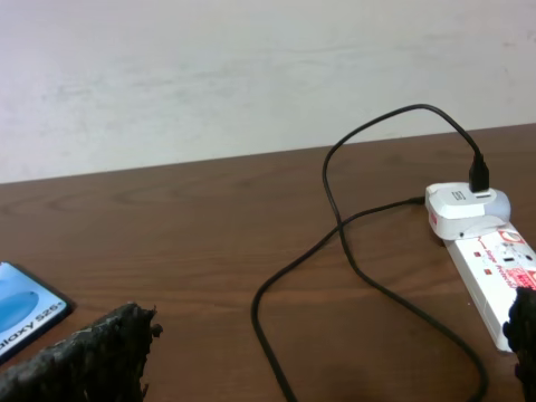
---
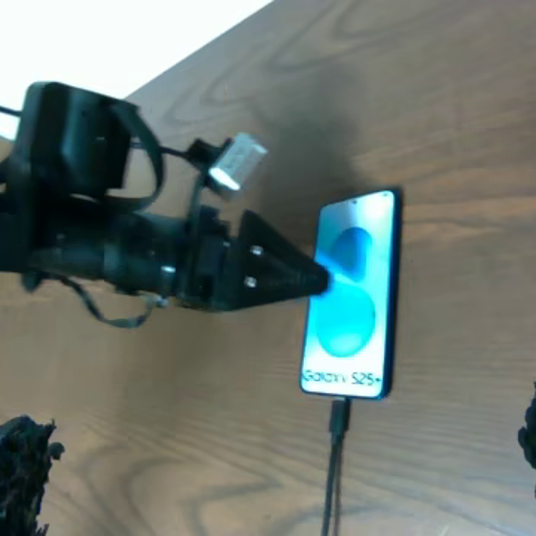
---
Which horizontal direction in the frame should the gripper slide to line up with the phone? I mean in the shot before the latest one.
left

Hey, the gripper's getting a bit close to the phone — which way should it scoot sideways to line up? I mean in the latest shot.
right

